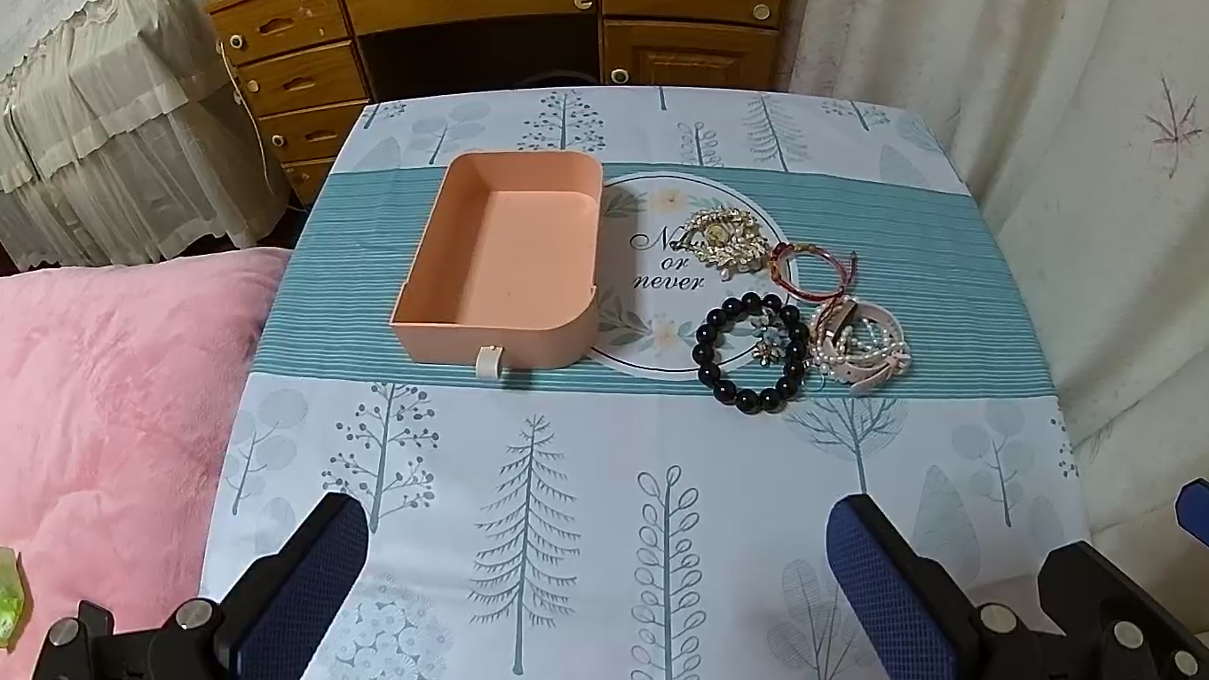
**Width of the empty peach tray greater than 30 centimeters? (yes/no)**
No

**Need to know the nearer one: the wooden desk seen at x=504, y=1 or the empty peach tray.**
The empty peach tray

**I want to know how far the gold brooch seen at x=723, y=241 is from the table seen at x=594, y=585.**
About 27.6 centimeters

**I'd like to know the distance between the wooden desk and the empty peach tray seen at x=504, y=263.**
About 71.6 centimeters

